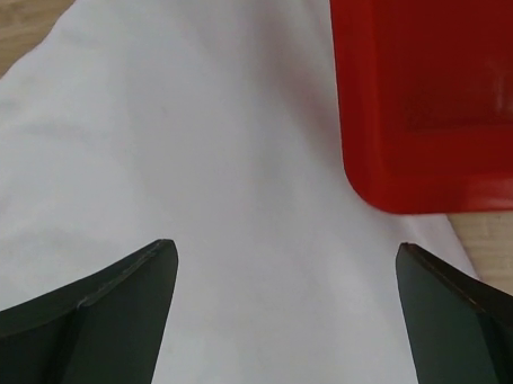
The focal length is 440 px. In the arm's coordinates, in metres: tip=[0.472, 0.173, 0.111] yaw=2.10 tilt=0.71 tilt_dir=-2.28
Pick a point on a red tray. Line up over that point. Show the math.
Red tray: at (494, 50)
Where the gripper would land: (332, 202)
Offset right in the picture: about 0.072 m
Offset up in the picture: about 0.076 m
Picture right, in the arm's axes = (cos(yaw), sin(yaw)) = (cos(2.10), sin(2.10)) = (-0.505, 0.863)
Picture up, in the arm's axes = (-sin(yaw), cos(yaw)) = (-0.863, -0.505)
Move = offset right * picture right + offset up * picture up = 0.072 * (-0.505, 0.863) + 0.076 * (-0.863, -0.505) = (-0.102, 0.024) m
New position = tip + move = (0.472, 0.173) + (-0.102, 0.024) = (0.370, 0.197) m
Length of the move = sqrt((-0.102)^2 + 0.024^2) = 0.105 m
Lined up before moving (within 0.02 m)? 0.105 >= 0.02, so no
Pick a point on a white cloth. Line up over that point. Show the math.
White cloth: at (170, 113)
Where the gripper would land: (332, 202)
Offset right in the picture: about -0.092 m
Offset up in the picture: about 0.046 m
Picture right, in the arm's axes = (cos(yaw), sin(yaw)) = (cos(2.10), sin(2.10)) = (-0.505, 0.863)
Picture up, in the arm's axes = (-sin(yaw), cos(yaw)) = (-0.863, -0.505)
Move = offset right * picture right + offset up * picture up = -0.092 * (-0.505, 0.863) + 0.046 * (-0.863, -0.505) = (0.007, -0.103) m
New position = tip + move = (0.472, 0.173) + (0.007, -0.103) = (0.479, 0.070) m
Length of the move = sqrt(0.007^2 + (-0.103)^2) = 0.103 m
Lined up before moving (within 0.02 m)? 0.103 >= 0.02, so no
